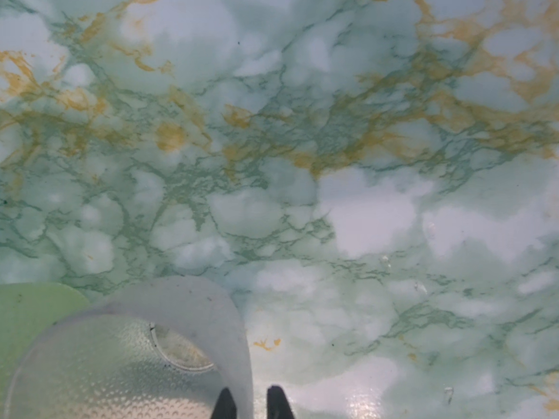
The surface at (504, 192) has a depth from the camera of 16 cm.
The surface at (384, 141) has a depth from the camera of 16 cm.
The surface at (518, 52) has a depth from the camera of 16 cm.
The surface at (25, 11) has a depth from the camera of 15 cm.
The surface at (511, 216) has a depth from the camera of 16 cm.
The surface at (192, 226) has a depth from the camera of 16 cm.
